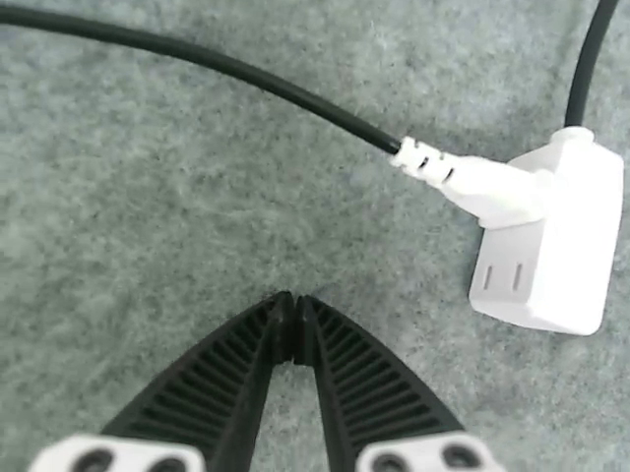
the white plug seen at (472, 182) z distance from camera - 4.4 in
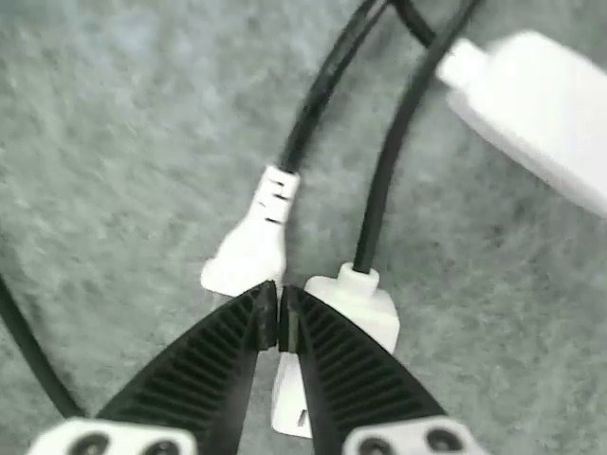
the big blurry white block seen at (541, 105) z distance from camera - 4.9 in
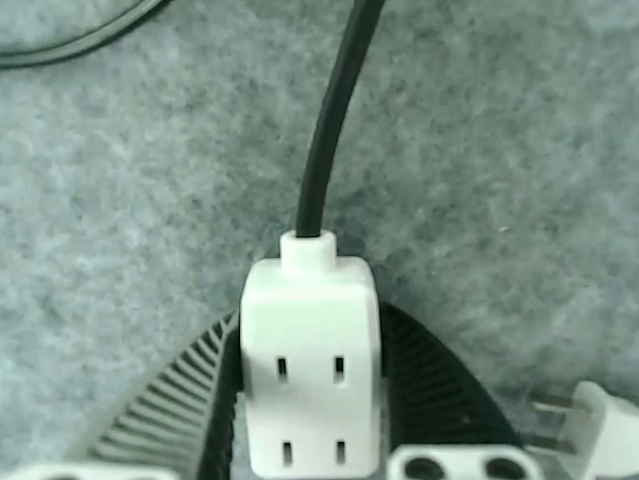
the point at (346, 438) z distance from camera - 4.7 in
